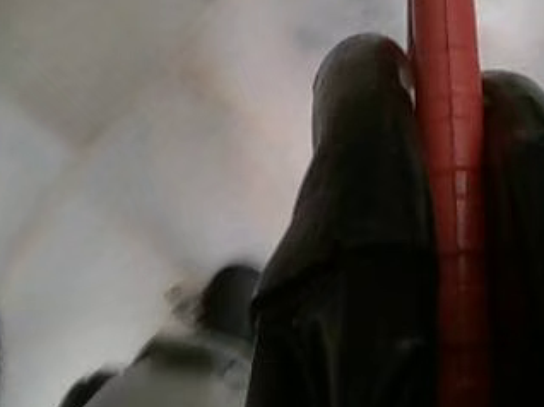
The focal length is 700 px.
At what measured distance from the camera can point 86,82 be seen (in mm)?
638

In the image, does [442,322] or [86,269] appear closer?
[442,322]

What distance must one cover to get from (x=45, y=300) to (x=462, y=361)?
62.1 centimetres

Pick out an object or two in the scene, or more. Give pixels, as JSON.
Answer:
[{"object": "red hanger", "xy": [443, 28]}]

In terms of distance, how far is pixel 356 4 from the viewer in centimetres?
62.6

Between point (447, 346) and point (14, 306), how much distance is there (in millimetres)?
632

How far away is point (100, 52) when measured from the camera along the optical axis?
2.091 ft

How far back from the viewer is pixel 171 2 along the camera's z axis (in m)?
0.634

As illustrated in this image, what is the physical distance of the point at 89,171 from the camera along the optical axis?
0.641 m

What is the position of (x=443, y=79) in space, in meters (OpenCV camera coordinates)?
(0.019, -0.014, 0.075)

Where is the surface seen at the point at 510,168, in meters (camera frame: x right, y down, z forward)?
(0.024, -0.003, 0.066)

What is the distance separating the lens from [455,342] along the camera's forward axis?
0.067 metres

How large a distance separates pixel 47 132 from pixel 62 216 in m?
0.076

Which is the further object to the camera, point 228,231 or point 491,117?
point 228,231

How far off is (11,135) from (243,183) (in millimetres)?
210

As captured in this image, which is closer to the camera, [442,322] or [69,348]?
[442,322]

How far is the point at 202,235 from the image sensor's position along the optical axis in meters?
0.639

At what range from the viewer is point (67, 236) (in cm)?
64.3
